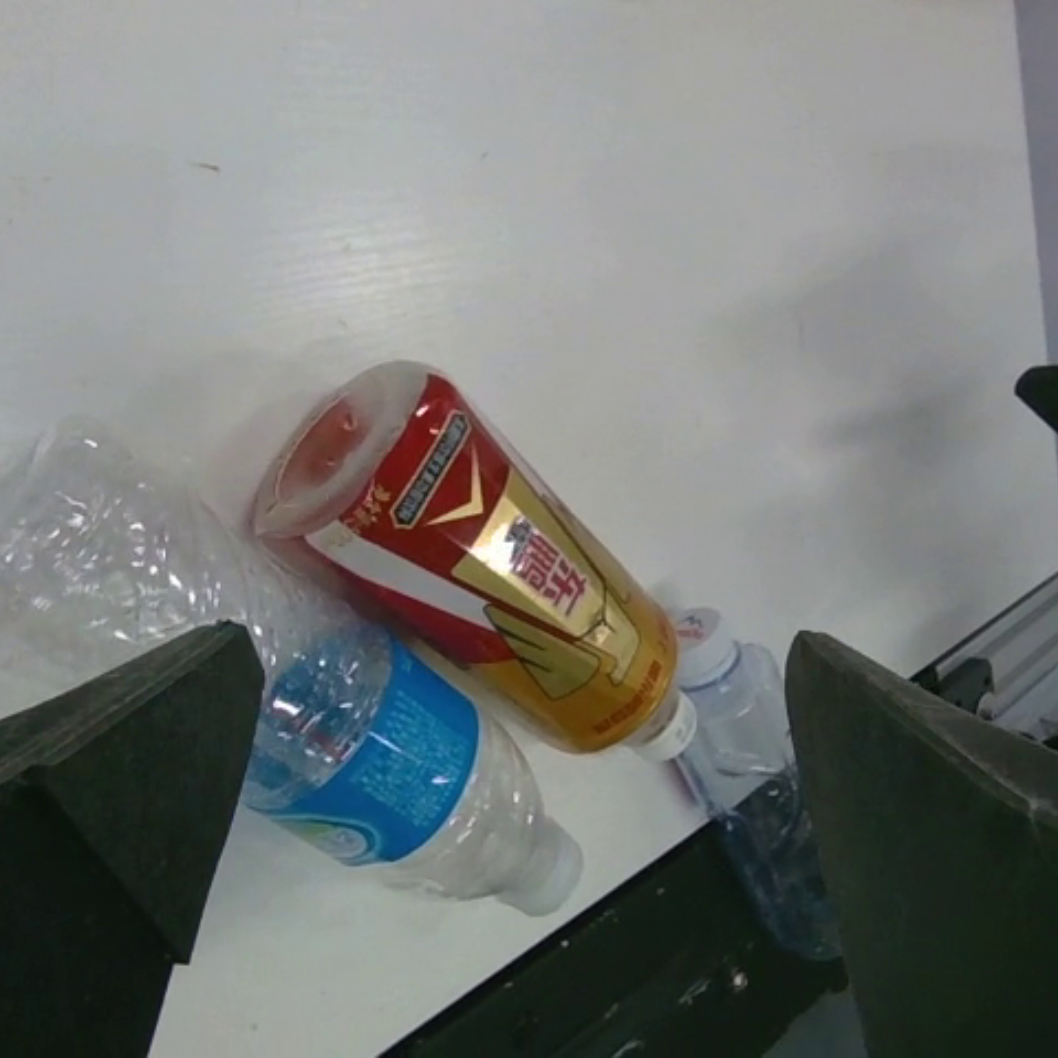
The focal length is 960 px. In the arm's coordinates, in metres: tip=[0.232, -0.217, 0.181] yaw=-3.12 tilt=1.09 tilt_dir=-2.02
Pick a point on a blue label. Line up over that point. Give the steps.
Blue label: pixel (375, 810)
Spot straight below the gripper: (152, 603)
Error right in the image ≈ 0.043 m
Error up in the image ≈ -0.057 m
Image right, in the arm's axes = (cos(yaw), sin(yaw)) = (cos(-3.12), sin(-3.12)) = (-1.000, -0.022)
Image up, in the arm's axes = (-sin(yaw), cos(yaw)) = (0.022, -1.000)
Move = error right × image right + error up × image up = 0.043 × (-1.000, -0.022) + (-0.057) × (0.022, -1.000) = (-0.044, 0.056) m
Goal = tip + move = (0.232, -0.217) + (-0.044, 0.056) = (0.188, -0.161) m
Length of the move = √((-0.044)² + 0.056²) = 0.071 m
Already lined up (within 0.02 m)? 0.071 ≥ 0.02, so no
